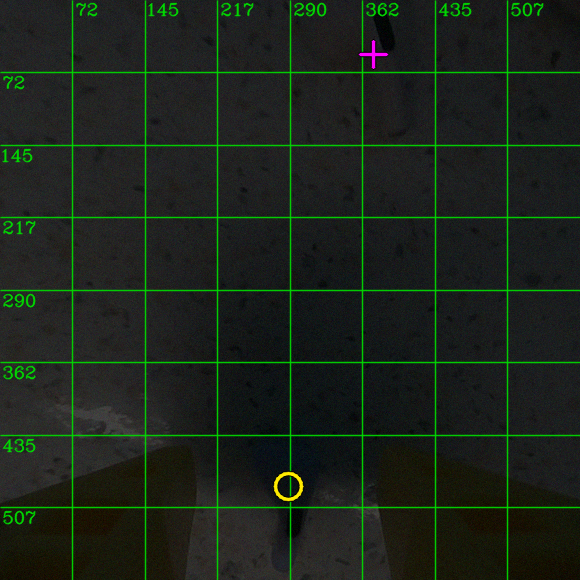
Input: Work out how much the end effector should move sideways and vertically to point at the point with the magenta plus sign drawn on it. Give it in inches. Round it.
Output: Needs 1 inch right and 3 inches up to point at the point with the magenta plus sign drawn on it.
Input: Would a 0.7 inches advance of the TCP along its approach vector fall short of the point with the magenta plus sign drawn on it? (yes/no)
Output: yes
